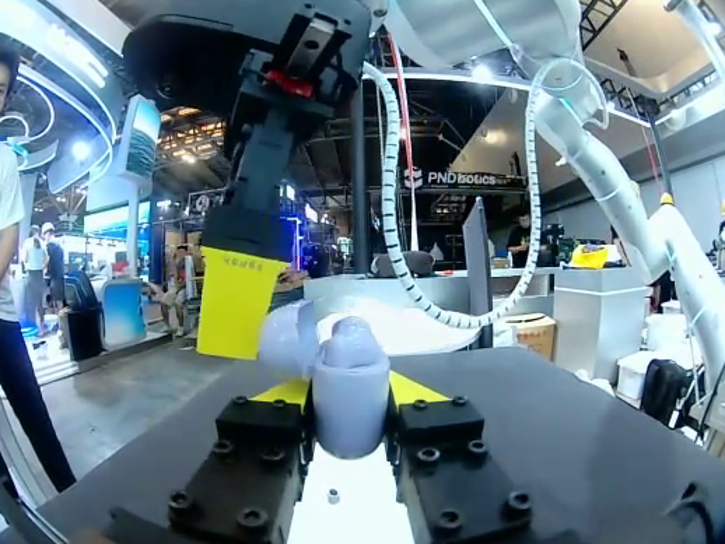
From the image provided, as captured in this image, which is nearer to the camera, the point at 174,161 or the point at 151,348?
the point at 151,348

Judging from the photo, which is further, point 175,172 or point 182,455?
point 175,172

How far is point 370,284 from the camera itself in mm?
1414

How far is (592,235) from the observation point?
359.2 cm

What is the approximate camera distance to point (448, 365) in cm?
57.6

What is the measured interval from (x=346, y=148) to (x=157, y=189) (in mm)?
4207

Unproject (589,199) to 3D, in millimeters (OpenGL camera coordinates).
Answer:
(3651, 1115, -3565)

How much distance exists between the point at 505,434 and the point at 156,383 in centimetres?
232.8

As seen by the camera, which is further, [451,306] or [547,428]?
[451,306]

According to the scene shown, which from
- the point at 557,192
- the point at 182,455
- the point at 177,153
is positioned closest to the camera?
the point at 182,455

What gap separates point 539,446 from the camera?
0.821 ft

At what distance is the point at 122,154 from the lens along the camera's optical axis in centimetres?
210.8

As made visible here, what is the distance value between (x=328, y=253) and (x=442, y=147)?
3.28 m

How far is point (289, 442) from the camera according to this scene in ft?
0.21

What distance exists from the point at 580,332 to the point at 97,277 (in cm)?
404.5

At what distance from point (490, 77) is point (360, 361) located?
3874 mm

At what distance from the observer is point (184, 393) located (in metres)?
1.64

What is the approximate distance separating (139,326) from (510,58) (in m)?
5.36

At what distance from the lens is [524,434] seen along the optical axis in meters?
0.28

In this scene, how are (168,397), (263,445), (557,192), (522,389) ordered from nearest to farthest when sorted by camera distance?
(263,445), (522,389), (168,397), (557,192)

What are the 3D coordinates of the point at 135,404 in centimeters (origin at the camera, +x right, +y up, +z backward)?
(-144.7, -87.9, -133.2)

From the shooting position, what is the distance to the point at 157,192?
5102 millimetres

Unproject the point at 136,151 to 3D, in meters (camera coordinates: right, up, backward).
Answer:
(-2.390, 1.267, -2.250)
